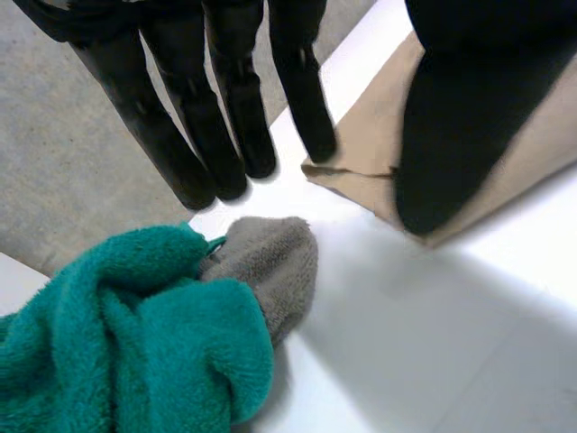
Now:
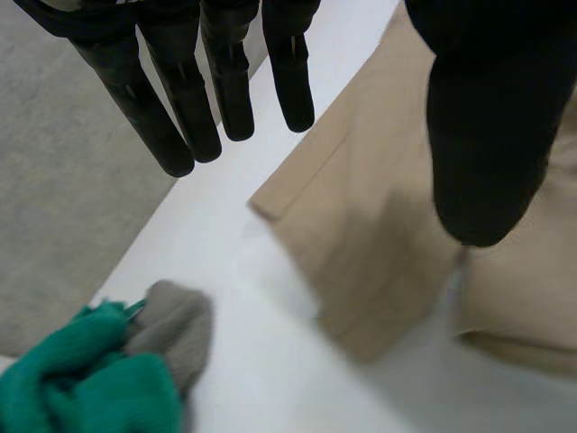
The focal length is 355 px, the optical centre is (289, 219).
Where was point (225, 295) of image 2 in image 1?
[337, 226]
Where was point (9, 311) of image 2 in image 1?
[86, 246]
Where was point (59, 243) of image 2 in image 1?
[141, 181]
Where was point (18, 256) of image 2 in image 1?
[100, 189]
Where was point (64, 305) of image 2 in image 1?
hidden
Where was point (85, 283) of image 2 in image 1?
hidden
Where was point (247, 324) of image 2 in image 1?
[375, 257]
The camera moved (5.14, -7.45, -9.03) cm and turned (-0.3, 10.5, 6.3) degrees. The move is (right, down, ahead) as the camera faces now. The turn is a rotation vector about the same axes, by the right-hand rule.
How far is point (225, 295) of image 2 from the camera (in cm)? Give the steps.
Match in image 1: (337, 226)
Lens distortion: small
With the camera's turn undone = (337, 226) rotated by (0.3, -10.5, -6.3) degrees = (272, 222)
Shift in y = 222 − 295 = -73 px
Pixels from centre = 222 − 219 = 3 px
Depth = (focal length × move down − pixels from centre × move ahead) ÷ shift = (355 × (-7.45) − 3 × (-9.03)) ÷ (-73) = (-2644.75 − (-27.09)) ÷ (-73) = -2617.66 ÷ (-73) = 35.9 cm
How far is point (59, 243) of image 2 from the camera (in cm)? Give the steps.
Match in image 1: (141, 181)
Lens distortion: small
With the camera's turn undone = (141, 181) rotated by (0.3, -10.5, -6.3) degrees = (53, 197)
Shift in y = 197 − 243 = -46 px
Pixels from centre = 197 − 219 = -22 px
Depth = (focal length × move down − pixels from centre × move ahead) ÷ shift = (355 × (-7.45) − (-22) × (-9.03)) ÷ (-46) = (-2644.75 − 198.66) ÷ (-46) = -2843.41 ÷ (-46) = 61.8 cm
